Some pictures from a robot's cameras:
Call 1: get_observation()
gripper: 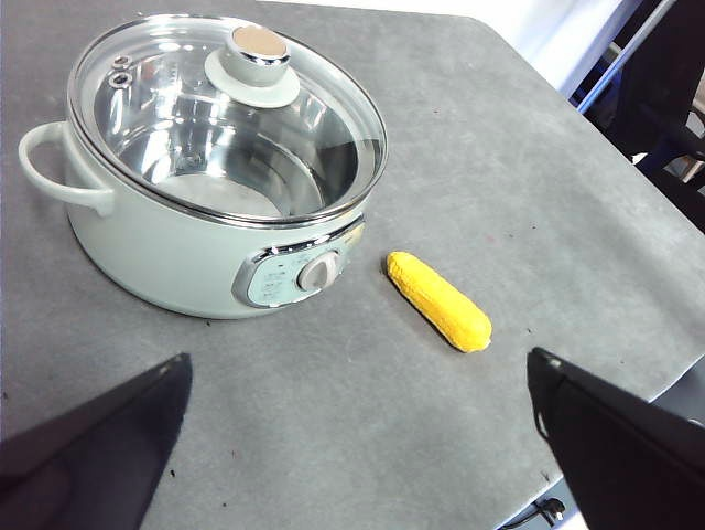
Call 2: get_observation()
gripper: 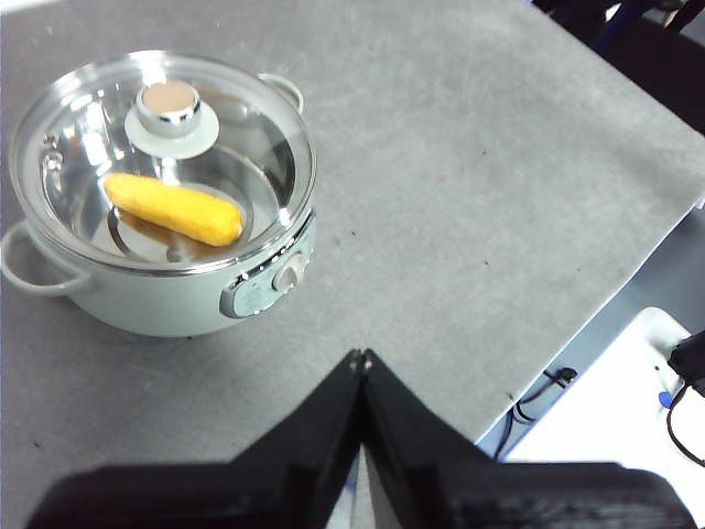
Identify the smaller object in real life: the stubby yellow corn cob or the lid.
the stubby yellow corn cob

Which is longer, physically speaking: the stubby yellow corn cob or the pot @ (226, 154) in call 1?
the pot

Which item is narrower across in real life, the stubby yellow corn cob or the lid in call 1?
the stubby yellow corn cob

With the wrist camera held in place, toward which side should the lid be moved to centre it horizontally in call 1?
right

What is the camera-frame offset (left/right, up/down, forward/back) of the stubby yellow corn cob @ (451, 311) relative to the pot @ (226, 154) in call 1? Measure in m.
0.225 metres right / 0.158 metres down / 0.014 metres back

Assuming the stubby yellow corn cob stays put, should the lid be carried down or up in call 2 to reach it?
down

